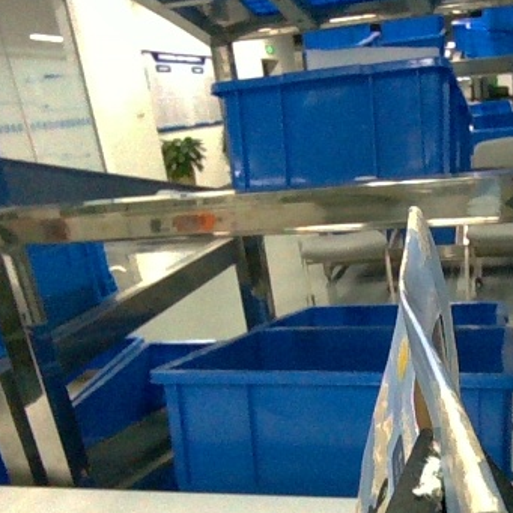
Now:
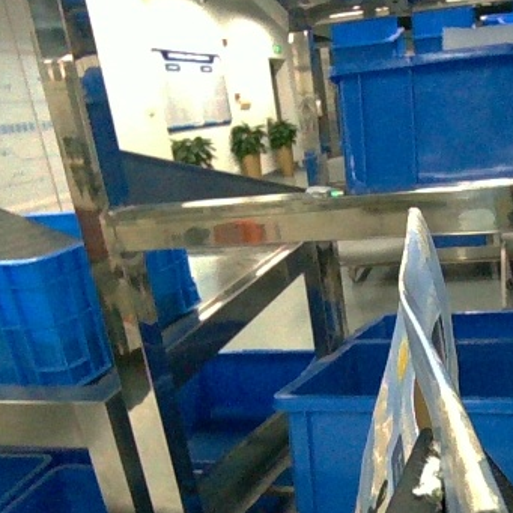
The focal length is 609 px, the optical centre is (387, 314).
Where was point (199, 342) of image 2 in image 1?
[100, 327]
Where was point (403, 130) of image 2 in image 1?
[276, 139]
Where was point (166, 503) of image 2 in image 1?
[55, 462]
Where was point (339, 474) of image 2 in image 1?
[206, 439]
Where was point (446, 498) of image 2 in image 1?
on the gripper
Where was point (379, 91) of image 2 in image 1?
[255, 105]
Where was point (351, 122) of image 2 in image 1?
[230, 132]
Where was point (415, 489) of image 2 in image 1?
on the gripper
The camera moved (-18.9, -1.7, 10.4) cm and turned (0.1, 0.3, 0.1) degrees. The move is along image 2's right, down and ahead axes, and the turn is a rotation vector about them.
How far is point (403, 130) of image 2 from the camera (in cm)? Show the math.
In image 1: (276, 139)
Lens distortion: small
With the camera's turn undone = (276, 139) rotated by (-0.1, -0.3, -0.1) degrees = (272, 140)
Shift in x = 272 - 403 = -131 px
Pixels from centre = 272 - 387 = -115 px
Depth = (focal length * move right - pixels from centre * move ahead) / shift = (609 * (-18.9) - (-115) * 10.4) / (-131) = (-11510.1 - (-1196)) / (-131) = -10314.1 / (-131) = 78.7 cm
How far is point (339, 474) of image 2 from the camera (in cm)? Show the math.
In image 1: (206, 439)
Lens distortion: small
With the camera's turn undone = (206, 439) rotated by (-0.1, -0.3, -0.1) degrees = (203, 441)
Shift in x = 203 - 339 = -136 px
Pixels from centre = 203 - 387 = -184 px
Depth = (focal length * move right - pixels from centre * move ahead) / shift = (609 * (-18.9) - (-184) * 10.4) / (-136) = (-11510.1 - (-1913.6)) / (-136) = -9596.5 / (-136) = 70.6 cm
